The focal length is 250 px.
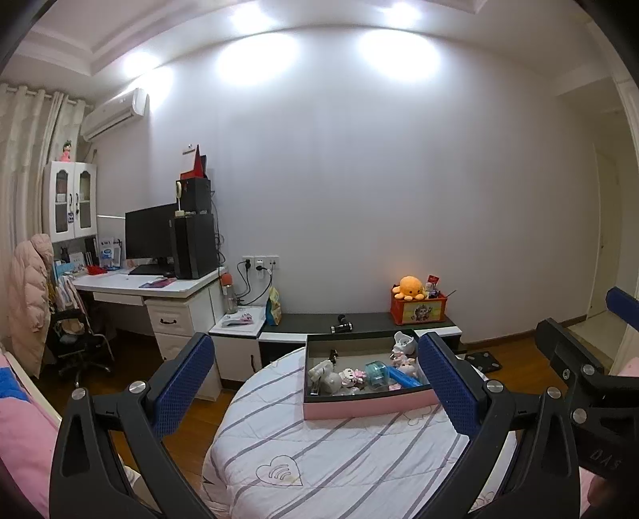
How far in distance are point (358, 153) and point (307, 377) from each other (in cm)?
135.8

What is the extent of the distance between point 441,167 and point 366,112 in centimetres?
61.1

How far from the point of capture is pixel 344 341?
1.966 ft

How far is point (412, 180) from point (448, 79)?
36.91 inches

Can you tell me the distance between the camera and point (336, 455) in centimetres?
29.6

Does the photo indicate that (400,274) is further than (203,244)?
Yes

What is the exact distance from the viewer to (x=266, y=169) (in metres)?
1.468

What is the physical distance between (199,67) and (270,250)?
162.0 cm

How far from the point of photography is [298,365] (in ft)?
1.829

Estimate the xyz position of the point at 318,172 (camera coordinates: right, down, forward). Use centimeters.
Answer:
(3.2, -56.1, 145.4)

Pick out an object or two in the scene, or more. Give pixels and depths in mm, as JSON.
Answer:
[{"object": "PC tower", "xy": [195, 247], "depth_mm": 1277}, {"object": "blue bar", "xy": [404, 376], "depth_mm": 426}, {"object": "teal container", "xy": [376, 372], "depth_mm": 450}, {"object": "red box", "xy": [417, 306], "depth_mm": 1357}, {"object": "striped white cloth", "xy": [344, 455], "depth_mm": 293}, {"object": "low dark TV bench", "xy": [360, 319], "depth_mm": 1502}]

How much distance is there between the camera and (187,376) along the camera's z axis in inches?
3.27

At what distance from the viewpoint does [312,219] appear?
4.962 ft

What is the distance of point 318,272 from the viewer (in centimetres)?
157.3

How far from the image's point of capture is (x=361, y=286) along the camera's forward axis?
157.4cm

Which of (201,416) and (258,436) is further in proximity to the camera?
(201,416)

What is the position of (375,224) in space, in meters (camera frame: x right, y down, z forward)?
(0.386, -0.237, 1.495)

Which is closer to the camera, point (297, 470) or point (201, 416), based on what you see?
point (297, 470)
